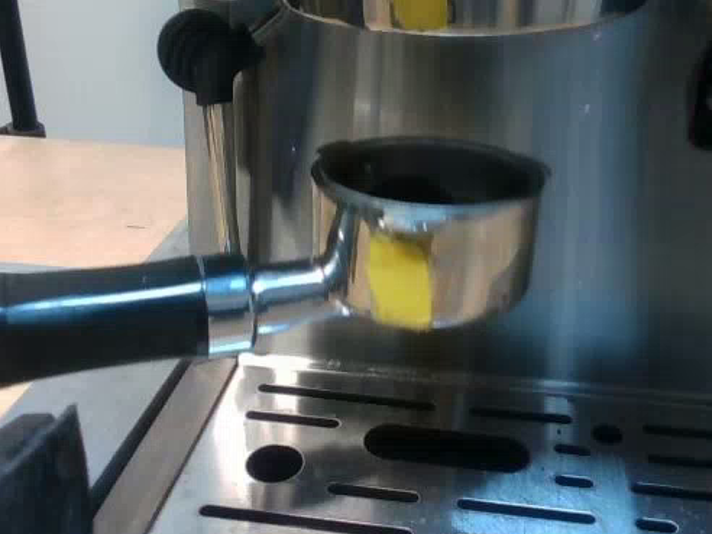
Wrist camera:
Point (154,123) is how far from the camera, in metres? 1.162
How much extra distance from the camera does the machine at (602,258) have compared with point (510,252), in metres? 0.080
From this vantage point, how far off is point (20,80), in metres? 1.052
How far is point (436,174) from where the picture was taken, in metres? 0.272
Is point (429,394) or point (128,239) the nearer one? point (429,394)
